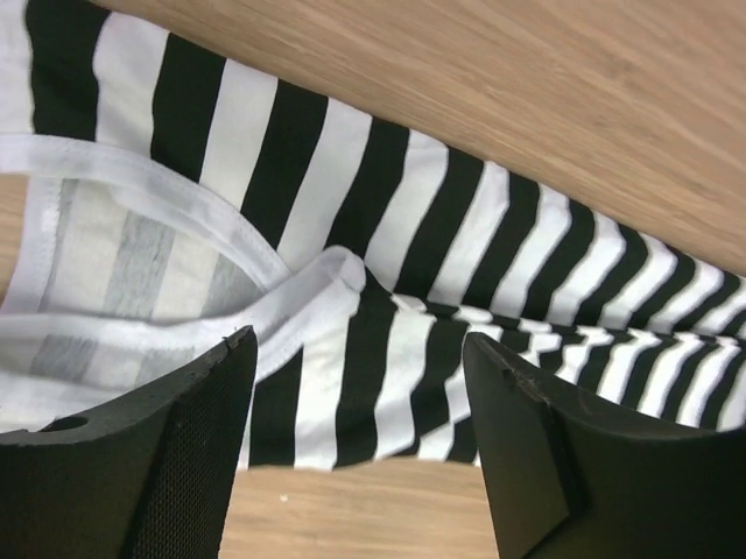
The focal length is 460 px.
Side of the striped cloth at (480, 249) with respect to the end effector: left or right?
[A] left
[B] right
B
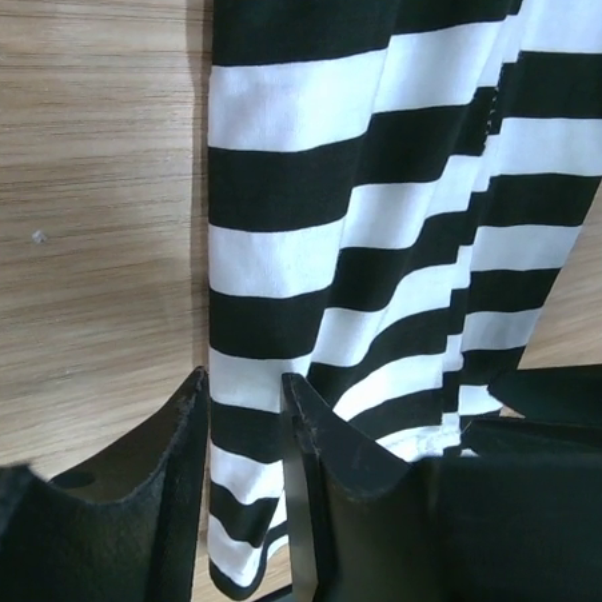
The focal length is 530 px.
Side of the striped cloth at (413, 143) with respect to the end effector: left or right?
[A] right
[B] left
A
